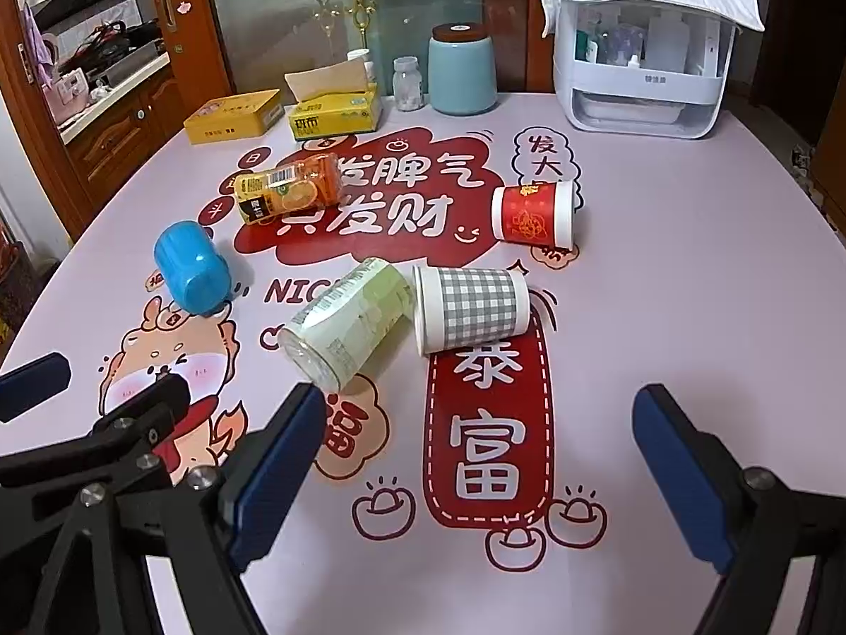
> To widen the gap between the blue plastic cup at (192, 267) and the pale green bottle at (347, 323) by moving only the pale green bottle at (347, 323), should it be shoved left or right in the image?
right
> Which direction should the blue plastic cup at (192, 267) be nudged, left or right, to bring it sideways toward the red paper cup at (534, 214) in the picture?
right
